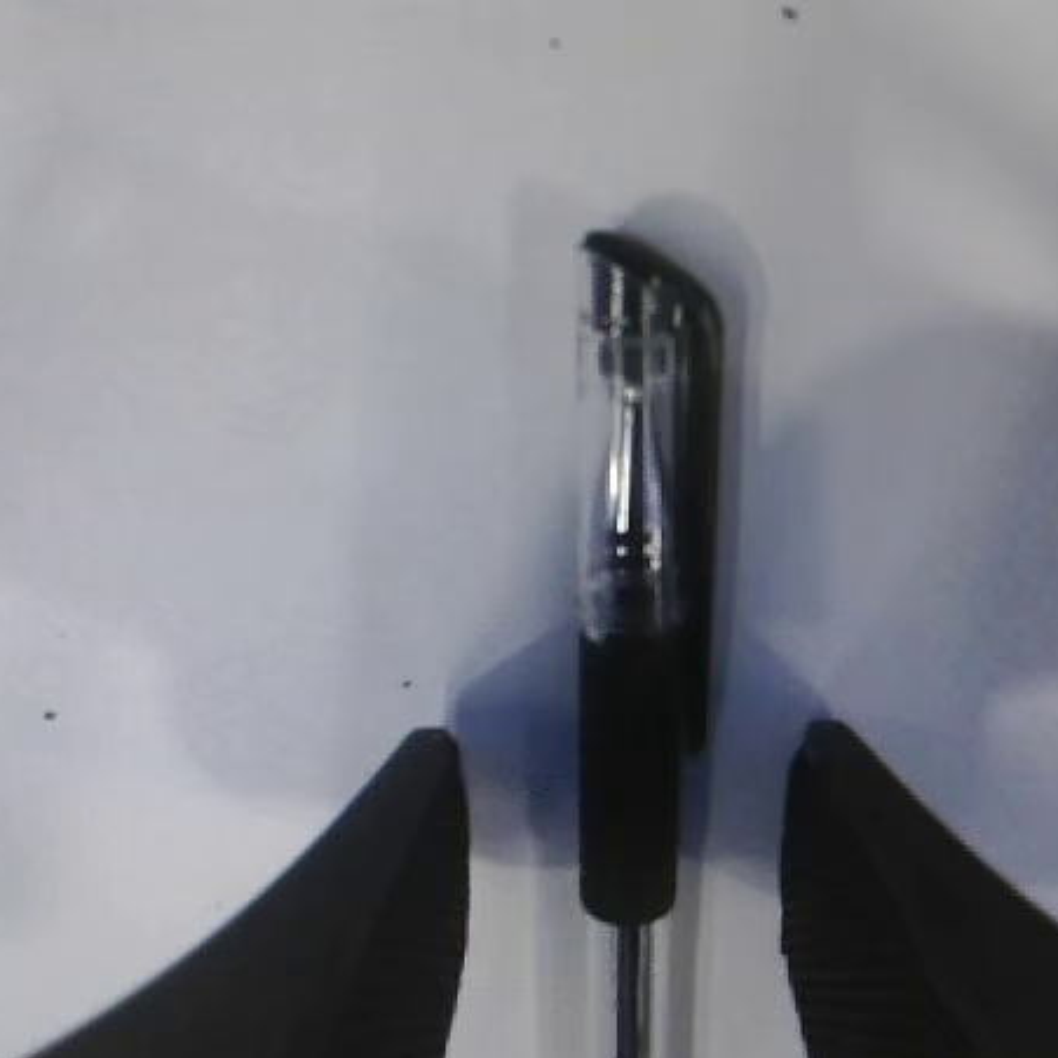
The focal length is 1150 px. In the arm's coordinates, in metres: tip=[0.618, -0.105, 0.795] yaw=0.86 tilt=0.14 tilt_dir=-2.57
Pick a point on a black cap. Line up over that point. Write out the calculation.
Black cap: at (634, 587)
Going straight down, the gripper lands at: (617, 760)
Gap right in the image ~ 0.003 m
Gap up in the image ~ 0.025 m
Image right, in the arm's axes = (cos(yaw), sin(yaw)) = (cos(0.86), sin(0.86)) = (0.652, 0.758)
Image up, in the arm's axes = (-sin(yaw), cos(yaw)) = (-0.758, 0.652)
Move = gap right * image right + gap up * image up = 0.003 * (0.652, 0.758) + 0.025 * (-0.758, 0.652) = (-0.017, 0.019) m
Goal = tip + move = (0.618, -0.105) + (-0.017, 0.019) = (0.601, -0.086) m
Distance to move = sqrt((-0.017)**2 + 0.019**2) = 0.025 m
Lined up already (within 0.02 m)? 0.025 >= 0.02, so no
